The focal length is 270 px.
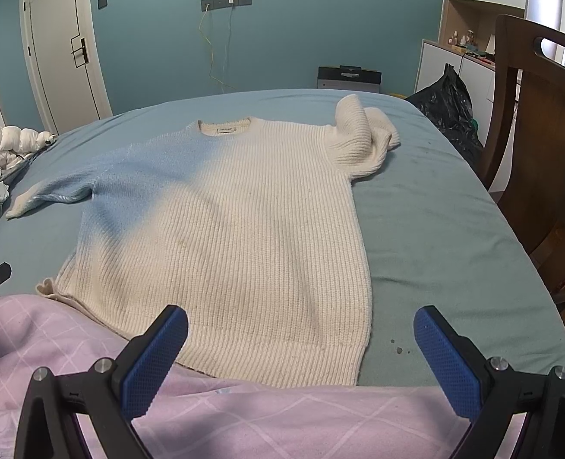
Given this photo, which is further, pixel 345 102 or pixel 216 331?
pixel 345 102

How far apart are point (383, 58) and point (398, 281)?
6.011 feet

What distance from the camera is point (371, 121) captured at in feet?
2.14

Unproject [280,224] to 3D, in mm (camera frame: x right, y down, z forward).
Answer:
(-3, -9, 427)

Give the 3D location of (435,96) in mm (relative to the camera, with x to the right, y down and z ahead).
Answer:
(766, -684, 1063)

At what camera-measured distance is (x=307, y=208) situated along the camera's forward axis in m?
0.46

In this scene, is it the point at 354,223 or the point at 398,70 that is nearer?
the point at 354,223

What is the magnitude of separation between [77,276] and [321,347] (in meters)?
0.40

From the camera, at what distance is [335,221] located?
0.43 m

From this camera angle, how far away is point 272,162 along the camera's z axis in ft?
1.84

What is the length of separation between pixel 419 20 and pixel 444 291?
1.98 m

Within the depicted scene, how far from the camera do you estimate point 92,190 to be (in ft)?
1.67

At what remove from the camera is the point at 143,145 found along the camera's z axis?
66.3cm

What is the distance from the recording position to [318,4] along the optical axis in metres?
1.27

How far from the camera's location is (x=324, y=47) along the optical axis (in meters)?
1.49

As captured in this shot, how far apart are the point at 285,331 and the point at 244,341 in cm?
5.2

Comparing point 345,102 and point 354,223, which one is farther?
point 345,102

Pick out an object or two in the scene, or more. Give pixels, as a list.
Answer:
- chair [559,154]
